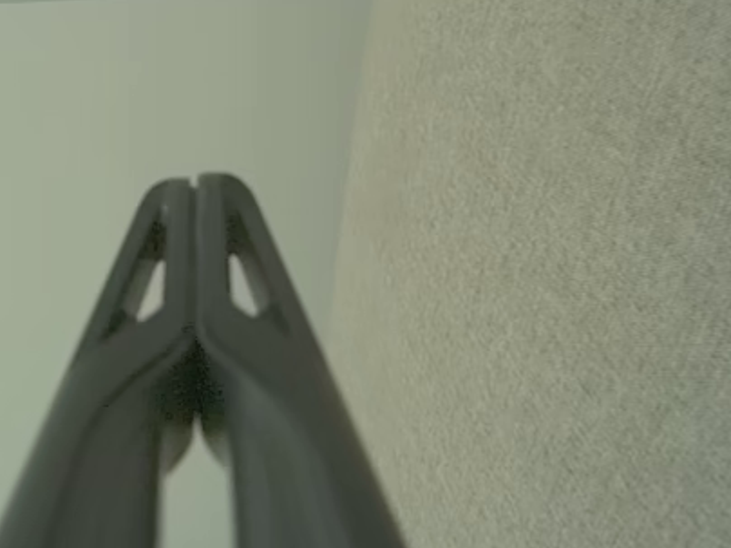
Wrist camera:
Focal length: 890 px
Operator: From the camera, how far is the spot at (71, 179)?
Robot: 72.8 cm
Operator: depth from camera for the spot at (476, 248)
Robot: 31.1 cm
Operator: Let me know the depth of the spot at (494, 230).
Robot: 29.6 cm
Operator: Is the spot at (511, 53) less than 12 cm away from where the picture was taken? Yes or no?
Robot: no
